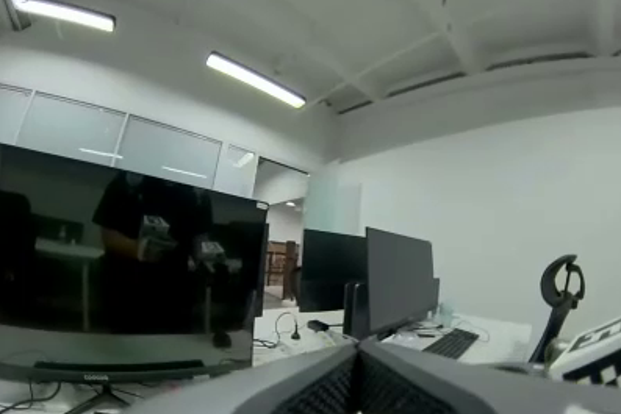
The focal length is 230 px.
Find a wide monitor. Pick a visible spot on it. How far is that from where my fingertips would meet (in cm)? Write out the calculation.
Where the fingertips would meet: pixel (363, 340), depth ≈ 11.0 cm
Wide monitor: pixel (335, 260), depth ≈ 106.7 cm
Forward = object depth - fingertip depth = 106.7 - 11.0 = 95.7 cm
Right of the fingertips ≈ -6.2 cm
Down from the fingertips ≈ 7.6 cm
Straight-line distance = √(forward² + right² + down²) = √(95.7² + (-6.2)² + 7.6²) = 96.2 cm
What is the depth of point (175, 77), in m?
2.120
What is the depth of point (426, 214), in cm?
247.8
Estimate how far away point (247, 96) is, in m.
2.798
